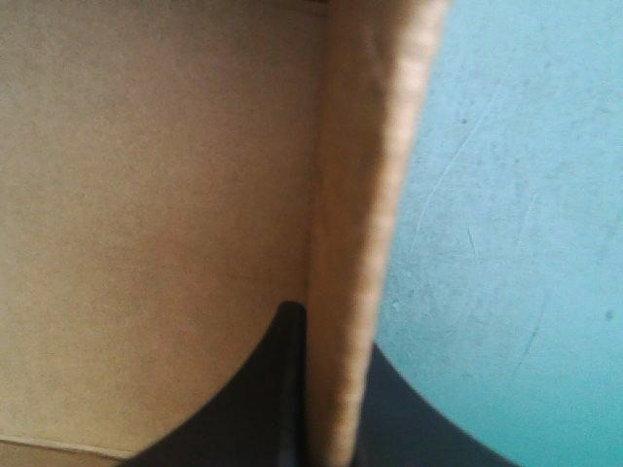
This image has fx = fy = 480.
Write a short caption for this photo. A close-up of a blurry brown edge between a tan surface and a scuffed blue one.
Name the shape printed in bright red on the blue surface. There's no bright red shape on it, only faint scratches and specks.
Tell me if the point near [516, 242] is nearer to the camera than 50cm. Return a boolean. True
What's the distance from my viewpoint to pixel [553, 143] (centimetres)? ~22.3cm
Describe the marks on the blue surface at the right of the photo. It has a few thin, scratch-like lines and some small dark specks.
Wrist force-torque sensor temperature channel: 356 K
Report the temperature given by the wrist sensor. 356 K
Can you tell how far pixel [440, 370] is from the camera (centimetres)? ~22.7cm
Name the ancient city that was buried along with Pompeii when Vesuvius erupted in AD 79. Herculaneum was also buried by that eruption of Vesuvius.
